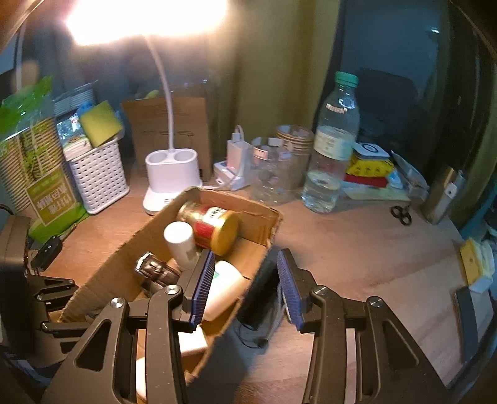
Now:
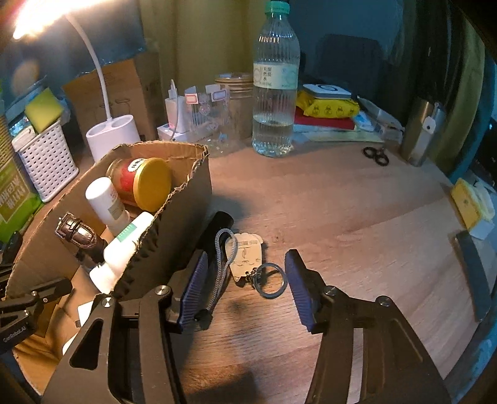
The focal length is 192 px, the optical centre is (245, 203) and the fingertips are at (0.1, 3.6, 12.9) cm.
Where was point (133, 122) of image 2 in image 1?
[196, 158]
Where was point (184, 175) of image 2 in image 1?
[255, 230]
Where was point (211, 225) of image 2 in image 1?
[273, 275]
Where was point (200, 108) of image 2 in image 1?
[267, 165]
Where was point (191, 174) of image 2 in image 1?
[272, 239]
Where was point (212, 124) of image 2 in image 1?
[274, 179]
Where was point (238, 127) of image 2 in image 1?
[290, 179]
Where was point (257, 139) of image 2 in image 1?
[306, 193]
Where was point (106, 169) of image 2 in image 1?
[178, 210]
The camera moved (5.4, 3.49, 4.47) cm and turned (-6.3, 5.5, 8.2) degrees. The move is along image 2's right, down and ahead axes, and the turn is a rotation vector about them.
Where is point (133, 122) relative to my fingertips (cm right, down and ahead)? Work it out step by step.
Same point in image 1: (196, 158)
Lens distortion: too large to triangulate
Depth ≈ 24.6 cm
Right of the camera ≈ -17.7 cm
Down from the camera ≈ -12.8 cm
Offset = (right, down, depth) - fingertips = (-17.7, -12.8, 24.6) - (0.1, 3.6, 12.9) = (-17.8, -16.4, 11.7) cm
Between the fingers? no
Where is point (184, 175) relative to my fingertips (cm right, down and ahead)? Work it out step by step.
Same point in image 1: (255, 230)
Lens distortion: small
With the camera's turn undone = (255, 230) rotated by (6.3, -5.5, -8.2) degrees = (239, 208)
Parallax in x = 239 - 184 = 55 px
Pixels from centre = 239 - 245 = -6 px
Depth = (focal length * move right - pixels from centre * move ahead) / parallax = (192 * 5.4 - (-6) * 4.47) / 55 = (1036.8 - (-26.82)) / 55 = 1063.62 / 55 = 19.3 cm
Right of the camera ≈ -6.4 cm
Down from the camera ≈ -3.0 cm
Offset = (right, down, depth) - fingertips = (-6.4, -3.0, 19.3) - (0.1, 3.6, 12.9) = (-6.5, -6.6, 6.4) cm
Between the fingers? no
